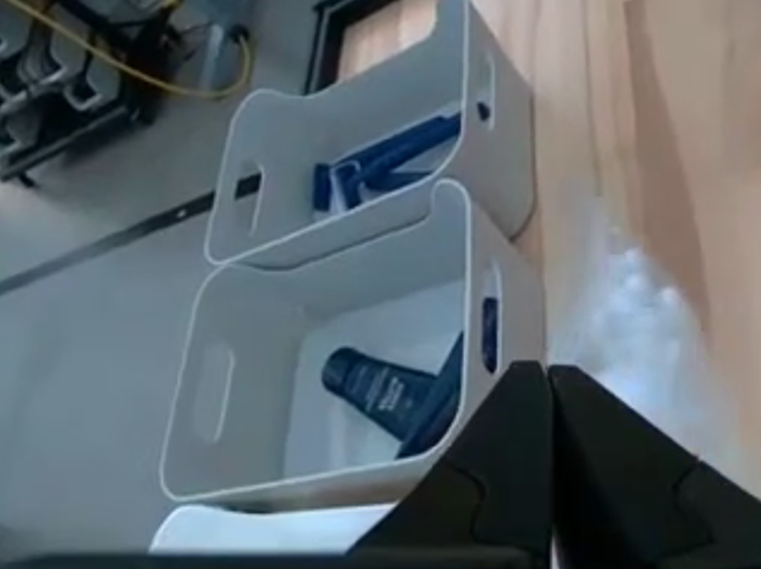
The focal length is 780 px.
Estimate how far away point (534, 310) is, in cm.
39.9
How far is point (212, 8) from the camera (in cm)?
262.6
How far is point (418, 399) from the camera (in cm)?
41.4
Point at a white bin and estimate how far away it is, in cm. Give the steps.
Location: (270, 447)
Endpoints: (167, 436), (538, 292)
Size in the image = sqrt((538 - 167)^2 + (436 - 292)^2) = 398 px
Physical size: about 21.5 cm
Depth = focal length * physical size / size in the image = 780 * 21.5 / 398 = 42.1 cm
